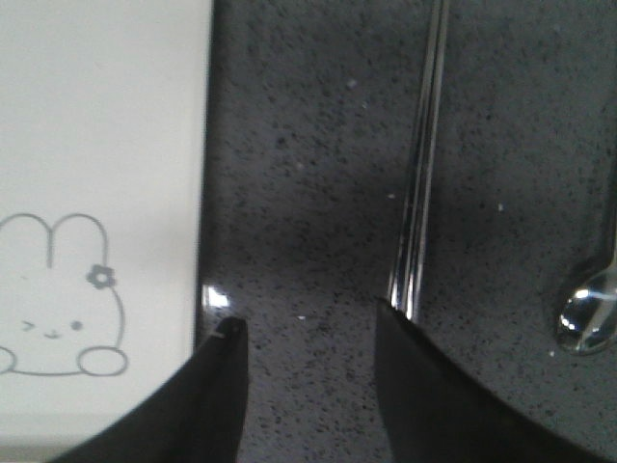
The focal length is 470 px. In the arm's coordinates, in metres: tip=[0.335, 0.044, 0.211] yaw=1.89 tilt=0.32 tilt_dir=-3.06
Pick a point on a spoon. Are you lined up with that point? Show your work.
Spoon: at (588, 317)
Going straight down, the gripper lands at: (297, 280)
Offset right in the image ≈ 0.141 m
Offset up in the image ≈ -0.023 m
Image right, in the arm's axes = (cos(yaw), sin(yaw)) = (cos(1.89), sin(1.89)) = (-0.314, 0.949)
Image up, in the arm's axes = (-sin(yaw), cos(yaw)) = (-0.949, -0.314)
Move = offset right · image right + offset up · image up = 0.141 · (-0.314, 0.949) + (-0.023) · (-0.949, -0.314) = (-0.022, 0.141) m
New position = tip + move = (0.335, 0.044) + (-0.022, 0.141) = (0.313, 0.185) m
Distance to move = √((-0.022)² + 0.141²) = 0.143 m
Lined up (within 0.02 m)? 0.143 ≥ 0.02, so no
